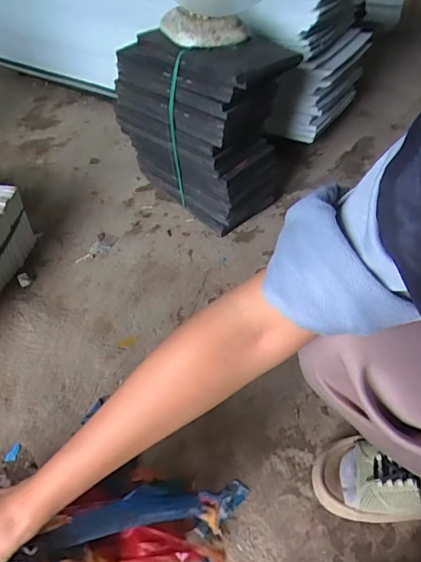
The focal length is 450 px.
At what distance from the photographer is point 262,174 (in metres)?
0.932

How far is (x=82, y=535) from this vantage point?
39.2 cm

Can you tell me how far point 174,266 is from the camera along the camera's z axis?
35.10 inches

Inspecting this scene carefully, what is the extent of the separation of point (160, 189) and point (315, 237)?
810 mm

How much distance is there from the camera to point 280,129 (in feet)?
3.368

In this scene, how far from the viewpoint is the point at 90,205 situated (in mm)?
1028

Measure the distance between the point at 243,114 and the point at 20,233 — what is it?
0.488 metres

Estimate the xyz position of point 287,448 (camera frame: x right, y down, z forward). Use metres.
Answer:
(0.108, 0.237, 0.638)

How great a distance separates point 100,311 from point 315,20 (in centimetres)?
77.8

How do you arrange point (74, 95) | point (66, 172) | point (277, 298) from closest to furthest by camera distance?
1. point (277, 298)
2. point (66, 172)
3. point (74, 95)

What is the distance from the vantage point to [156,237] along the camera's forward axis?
0.957 metres

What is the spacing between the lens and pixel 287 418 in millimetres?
673

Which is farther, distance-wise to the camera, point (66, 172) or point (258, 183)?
point (66, 172)

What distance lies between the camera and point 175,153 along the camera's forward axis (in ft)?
3.036

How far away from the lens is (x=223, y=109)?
0.782m

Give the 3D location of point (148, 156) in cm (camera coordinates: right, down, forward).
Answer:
(-13.3, -26.9, 97.4)

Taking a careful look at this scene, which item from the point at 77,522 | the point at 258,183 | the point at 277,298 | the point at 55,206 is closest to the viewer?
the point at 277,298

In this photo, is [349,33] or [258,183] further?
[349,33]

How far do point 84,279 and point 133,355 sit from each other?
219mm

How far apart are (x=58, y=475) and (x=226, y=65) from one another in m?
0.762

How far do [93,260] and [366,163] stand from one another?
75.8 centimetres

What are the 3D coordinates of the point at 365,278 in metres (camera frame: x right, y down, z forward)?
(0.086, -0.001, 0.249)

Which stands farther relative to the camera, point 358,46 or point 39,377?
point 358,46
